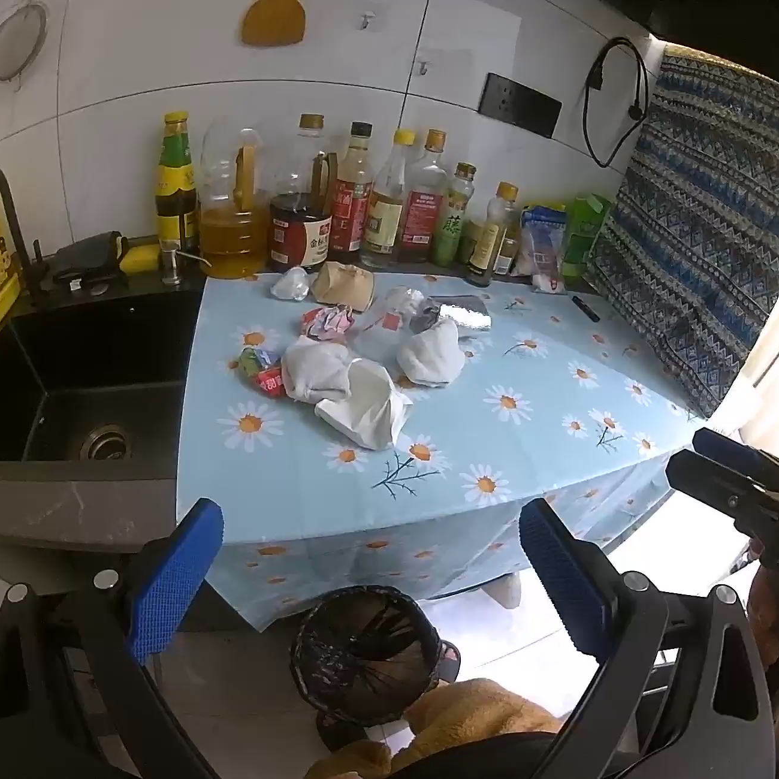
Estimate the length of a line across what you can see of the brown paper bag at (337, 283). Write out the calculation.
True size: about 8.2 cm
Opposite edges: (316, 279), (372, 292)
Size in the image = sqrt((372 - 316)^2 + (292 - 279)^2) = 57 px
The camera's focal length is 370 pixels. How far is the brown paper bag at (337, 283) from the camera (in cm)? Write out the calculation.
Distance from the camera = focal length * true size / size in the image = 370 * 8.2 / 57 = 53.2 cm
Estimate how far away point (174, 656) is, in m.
0.758
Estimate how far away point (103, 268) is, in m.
0.475
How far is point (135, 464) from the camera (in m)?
0.299
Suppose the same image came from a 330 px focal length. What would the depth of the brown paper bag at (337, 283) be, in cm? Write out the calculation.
Distance from the camera = focal length * true size / size in the image = 330 * 8.2 / 57 = 47.5 cm
